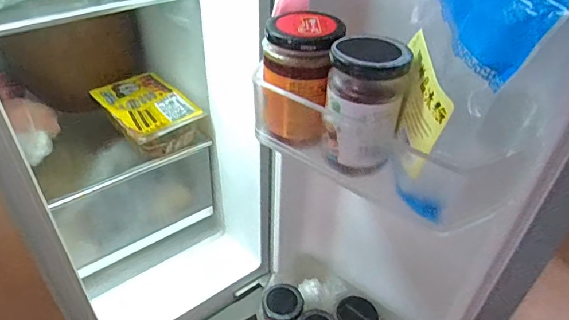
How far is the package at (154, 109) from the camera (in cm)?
71.4
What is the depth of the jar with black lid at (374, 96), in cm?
32.8
